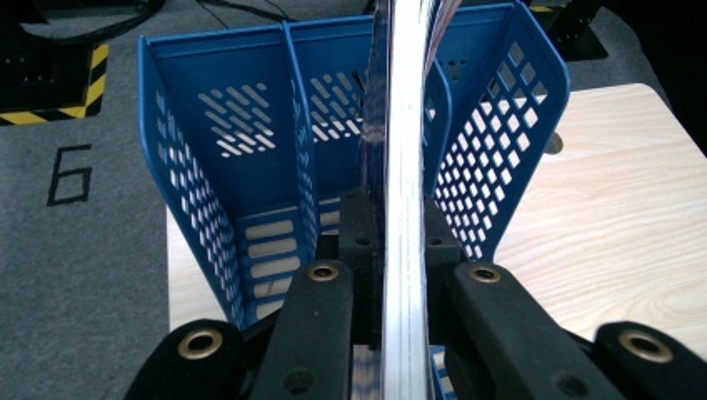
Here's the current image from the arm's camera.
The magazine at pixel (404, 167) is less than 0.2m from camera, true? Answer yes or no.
yes
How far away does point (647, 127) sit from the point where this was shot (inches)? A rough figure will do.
23
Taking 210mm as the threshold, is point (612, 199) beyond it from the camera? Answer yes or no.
yes
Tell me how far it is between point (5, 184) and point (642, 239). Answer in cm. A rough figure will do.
157
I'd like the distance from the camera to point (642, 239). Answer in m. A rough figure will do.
0.50
